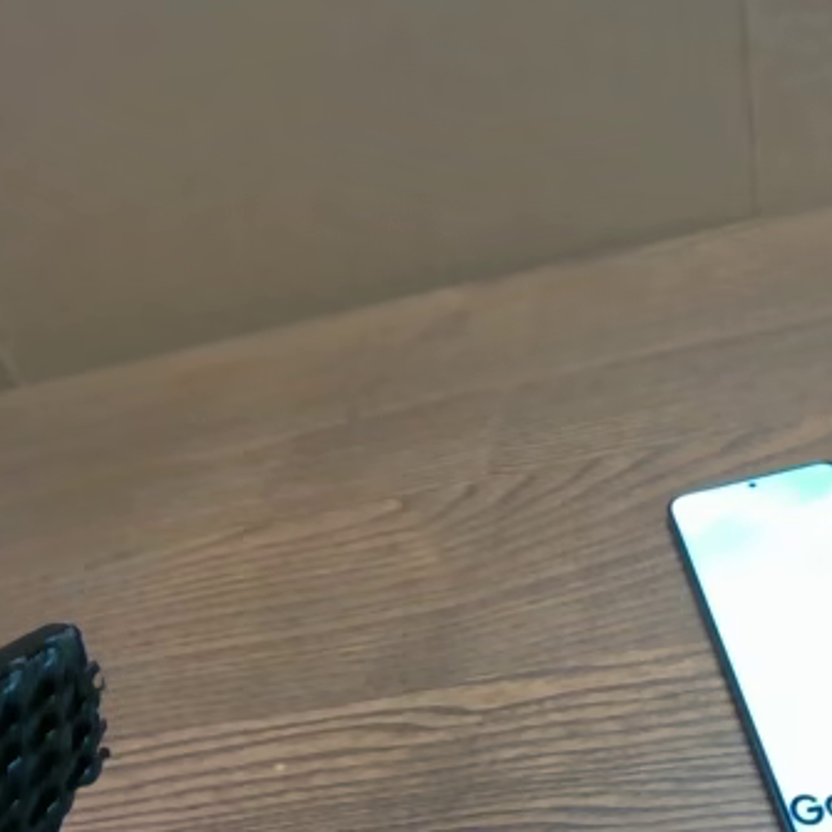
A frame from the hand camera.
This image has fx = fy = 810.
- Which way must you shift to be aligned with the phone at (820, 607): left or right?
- Right
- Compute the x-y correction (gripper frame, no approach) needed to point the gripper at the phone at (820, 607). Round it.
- Right by 0.12m, then down by 0.12m
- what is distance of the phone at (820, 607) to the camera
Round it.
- Approx. 0.28m
